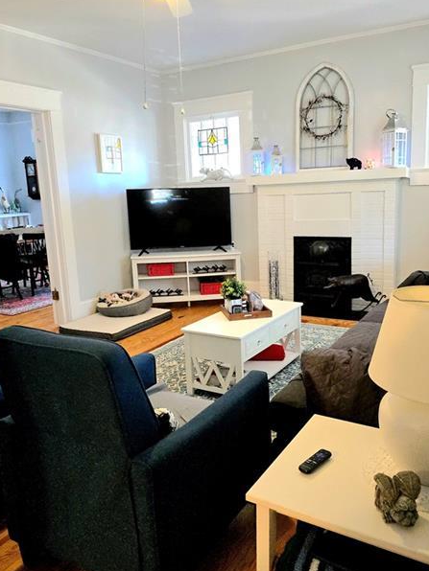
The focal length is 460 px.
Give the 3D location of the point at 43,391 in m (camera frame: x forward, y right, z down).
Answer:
(1.35, -0.49, 0.31)

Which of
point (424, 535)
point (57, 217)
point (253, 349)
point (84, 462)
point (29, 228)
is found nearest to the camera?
point (424, 535)

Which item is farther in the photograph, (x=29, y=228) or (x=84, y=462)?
(x=29, y=228)

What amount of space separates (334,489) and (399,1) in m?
3.91

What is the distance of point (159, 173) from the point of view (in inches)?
232

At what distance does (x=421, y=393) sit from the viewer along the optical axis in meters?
1.10

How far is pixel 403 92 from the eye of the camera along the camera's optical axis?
14.2 feet

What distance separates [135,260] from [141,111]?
1.81 metres

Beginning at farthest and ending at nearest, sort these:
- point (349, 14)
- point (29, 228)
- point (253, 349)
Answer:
1. point (29, 228)
2. point (349, 14)
3. point (253, 349)

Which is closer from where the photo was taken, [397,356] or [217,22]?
[397,356]

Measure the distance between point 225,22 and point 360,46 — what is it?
1.42 meters

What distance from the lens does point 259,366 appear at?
324 centimetres

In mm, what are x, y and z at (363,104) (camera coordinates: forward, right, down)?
(4537, 1505, -1828)

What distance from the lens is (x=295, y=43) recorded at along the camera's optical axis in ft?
15.4

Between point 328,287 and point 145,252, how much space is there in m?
2.25

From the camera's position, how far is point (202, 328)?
9.69 feet

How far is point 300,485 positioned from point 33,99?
4.21 m

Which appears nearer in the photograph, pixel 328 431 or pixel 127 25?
pixel 328 431

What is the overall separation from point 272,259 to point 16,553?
396cm

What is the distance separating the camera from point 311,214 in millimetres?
4897

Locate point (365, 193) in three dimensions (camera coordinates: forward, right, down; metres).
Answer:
(4.55, 1.53, -0.94)

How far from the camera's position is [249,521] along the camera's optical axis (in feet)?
6.26

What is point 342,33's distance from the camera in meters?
4.40
